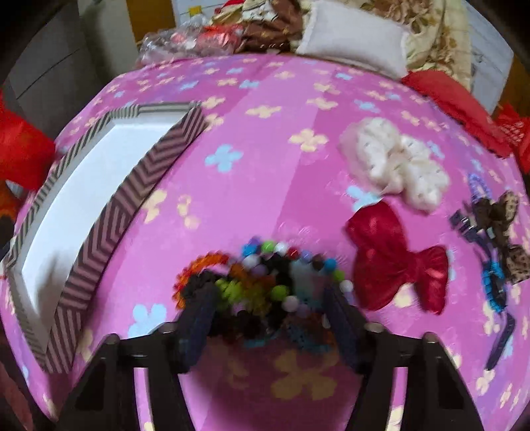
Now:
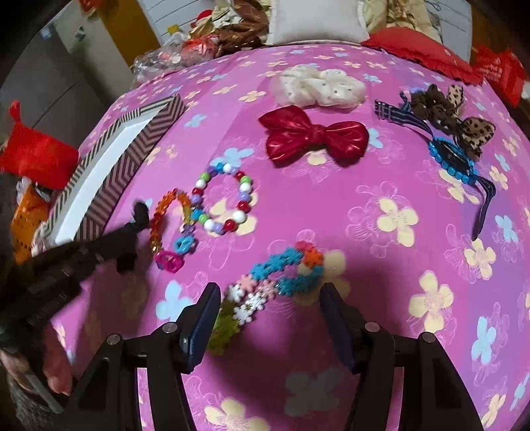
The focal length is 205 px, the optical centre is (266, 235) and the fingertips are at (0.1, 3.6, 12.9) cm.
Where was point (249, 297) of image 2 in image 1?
out of view
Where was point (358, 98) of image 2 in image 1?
[439, 197]
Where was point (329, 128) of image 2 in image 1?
[423, 258]
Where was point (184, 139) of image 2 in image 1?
[208, 191]
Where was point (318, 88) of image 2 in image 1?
[415, 182]
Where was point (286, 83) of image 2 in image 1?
[366, 144]
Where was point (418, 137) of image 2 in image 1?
[477, 259]
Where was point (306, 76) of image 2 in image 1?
[392, 145]
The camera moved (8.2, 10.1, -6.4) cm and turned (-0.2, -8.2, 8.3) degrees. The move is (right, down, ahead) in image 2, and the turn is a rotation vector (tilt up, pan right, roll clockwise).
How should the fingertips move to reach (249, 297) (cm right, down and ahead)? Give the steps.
Match in image 1: out of view, so can't triangulate
Depth by eye: about 13.1 cm
Right of the camera = (x - centre x) * depth / focal length = (249 - 266) * 13.1 / 205 = -1.1 cm
Down from the camera = (y - centre y) * depth / focal length = (297 - 235) * 13.1 / 205 = 4.0 cm
From the fingertips = (right, down, depth) - fingertips = (-1.1, 4.0, 13.1) - (0.1, 3.6, 12.9) = (-1.2, 0.4, 0.2) cm
Between the fingers? yes
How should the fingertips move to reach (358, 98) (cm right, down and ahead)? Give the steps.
Match in image 1: (439, 197)
Lens distortion: too large to triangulate
Depth by eye: about 19.3 cm
Right of the camera: about 11.3 cm
Down from the camera: about -16.9 cm
From the fingertips = (right, down, depth) - fingertips = (11.3, -16.9, 19.3) - (0.1, 3.6, 12.9) = (11.2, -20.5, 6.4) cm
Between the fingers? no
